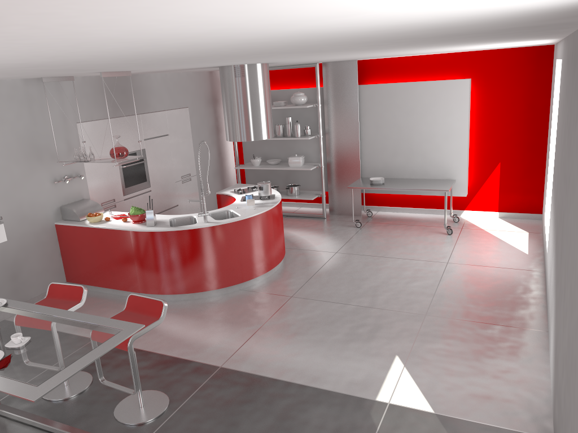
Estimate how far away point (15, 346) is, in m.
2.98
